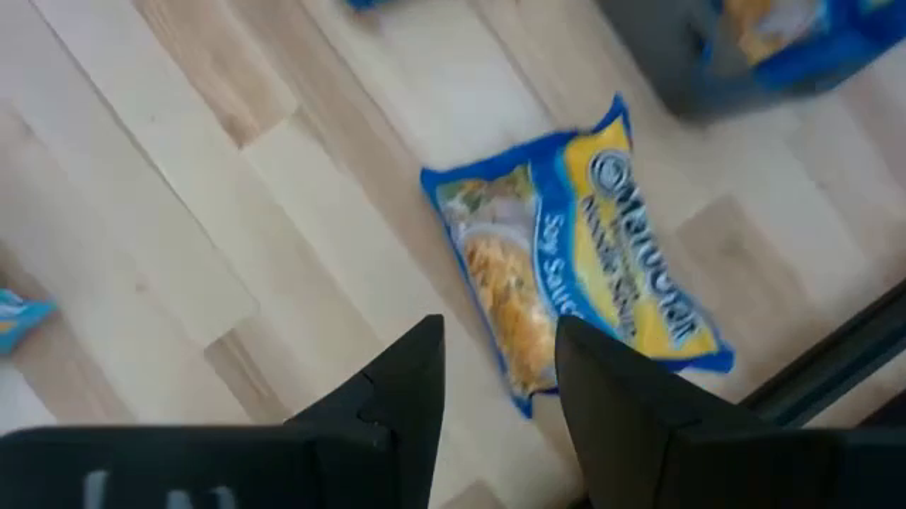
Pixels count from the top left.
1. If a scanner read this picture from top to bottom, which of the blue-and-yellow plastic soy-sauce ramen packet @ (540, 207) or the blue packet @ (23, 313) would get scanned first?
the blue-and-yellow plastic soy-sauce ramen packet
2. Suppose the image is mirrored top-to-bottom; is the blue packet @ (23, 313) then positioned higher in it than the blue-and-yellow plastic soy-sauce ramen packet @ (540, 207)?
yes
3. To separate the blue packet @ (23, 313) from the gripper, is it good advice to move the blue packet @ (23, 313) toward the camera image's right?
no
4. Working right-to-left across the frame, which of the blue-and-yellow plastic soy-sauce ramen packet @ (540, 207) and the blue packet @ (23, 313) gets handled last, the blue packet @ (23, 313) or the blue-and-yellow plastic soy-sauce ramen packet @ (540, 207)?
the blue packet
